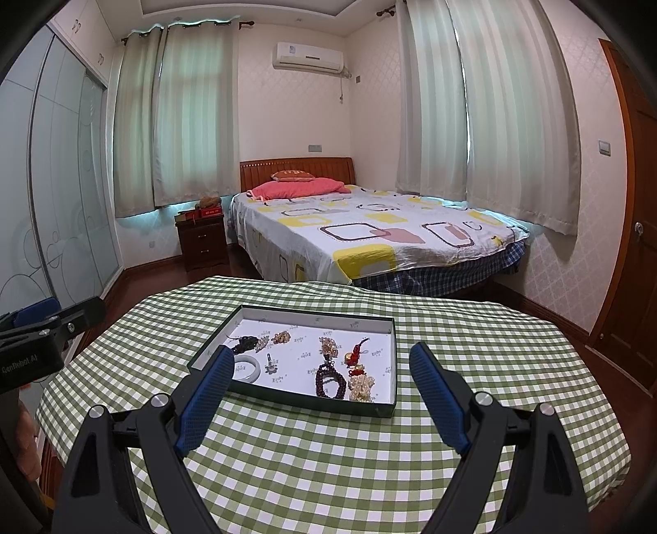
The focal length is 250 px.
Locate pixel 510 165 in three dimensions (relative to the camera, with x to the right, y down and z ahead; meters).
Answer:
(1.230, -0.753, 1.143)

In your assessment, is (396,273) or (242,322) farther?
(396,273)

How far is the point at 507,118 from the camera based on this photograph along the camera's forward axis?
1027 millimetres

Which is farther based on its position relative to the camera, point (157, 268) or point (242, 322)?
point (157, 268)

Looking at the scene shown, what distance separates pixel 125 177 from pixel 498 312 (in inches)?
113.96

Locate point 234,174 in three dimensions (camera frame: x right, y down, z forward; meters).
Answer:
(-0.860, -1.079, 2.271)

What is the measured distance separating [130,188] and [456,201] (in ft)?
9.675

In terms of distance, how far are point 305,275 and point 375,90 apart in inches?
99.18

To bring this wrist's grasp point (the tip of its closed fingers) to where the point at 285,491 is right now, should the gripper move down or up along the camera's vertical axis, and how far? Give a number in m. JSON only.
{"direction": "down", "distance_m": 0.205}

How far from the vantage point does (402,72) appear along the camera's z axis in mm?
1592

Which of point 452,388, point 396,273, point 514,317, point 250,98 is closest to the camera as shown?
point 452,388

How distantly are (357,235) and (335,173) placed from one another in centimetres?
224.8

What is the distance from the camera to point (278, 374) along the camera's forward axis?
1.301 ft

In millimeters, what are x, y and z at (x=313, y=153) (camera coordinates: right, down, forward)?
(-78, -1524, 2701)

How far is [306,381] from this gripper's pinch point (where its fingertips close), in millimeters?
283

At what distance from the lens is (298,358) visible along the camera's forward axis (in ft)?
1.421

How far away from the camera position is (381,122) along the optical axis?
223.3cm

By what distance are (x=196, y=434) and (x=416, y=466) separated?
0.289m

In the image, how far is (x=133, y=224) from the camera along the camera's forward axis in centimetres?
203.8

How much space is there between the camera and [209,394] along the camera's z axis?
0.086 m

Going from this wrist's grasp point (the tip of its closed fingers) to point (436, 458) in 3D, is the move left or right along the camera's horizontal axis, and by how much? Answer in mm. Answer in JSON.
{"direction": "right", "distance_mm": 146}

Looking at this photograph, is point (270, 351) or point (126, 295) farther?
point (126, 295)

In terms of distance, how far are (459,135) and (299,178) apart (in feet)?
5.011

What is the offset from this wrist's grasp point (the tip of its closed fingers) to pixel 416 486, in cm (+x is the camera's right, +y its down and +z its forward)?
(11.2, 20.3, 7.6)

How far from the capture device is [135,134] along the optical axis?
5.329 feet

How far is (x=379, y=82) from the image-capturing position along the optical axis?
2035mm

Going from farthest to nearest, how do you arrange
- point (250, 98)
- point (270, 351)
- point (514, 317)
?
point (250, 98), point (514, 317), point (270, 351)
